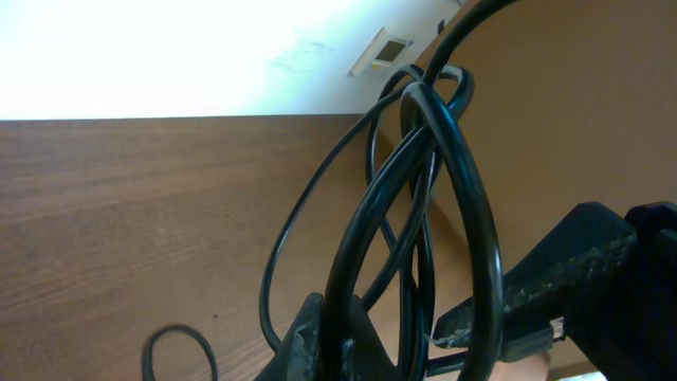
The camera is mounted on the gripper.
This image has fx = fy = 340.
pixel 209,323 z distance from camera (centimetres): 42.7
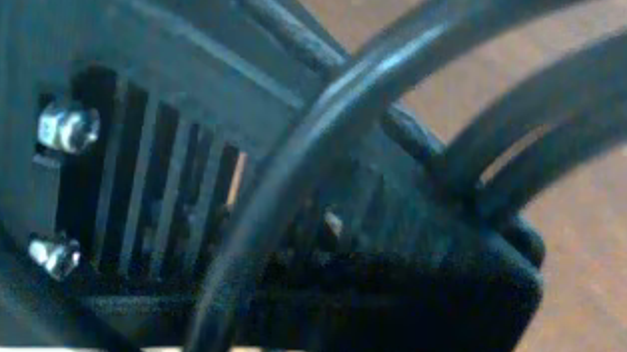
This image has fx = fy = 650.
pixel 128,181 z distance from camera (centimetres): 8.4
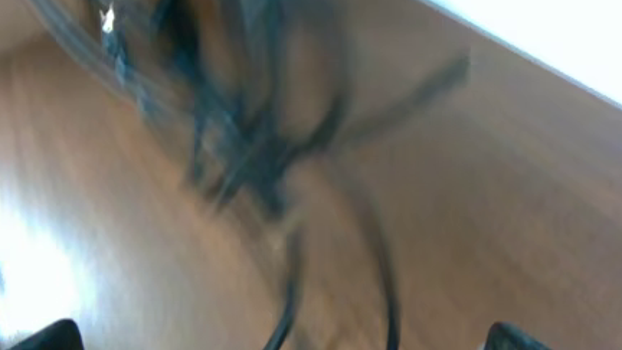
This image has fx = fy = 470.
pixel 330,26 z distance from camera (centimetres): 75.1
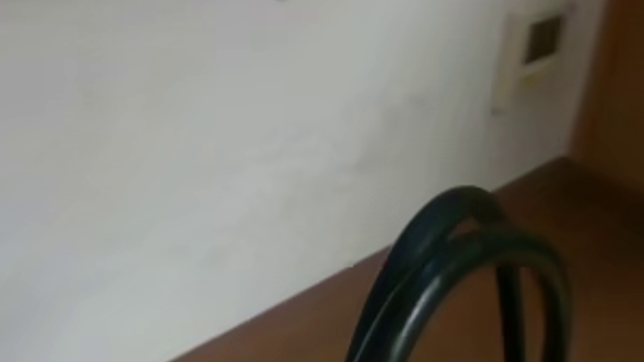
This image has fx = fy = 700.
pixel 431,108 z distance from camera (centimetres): 78.4
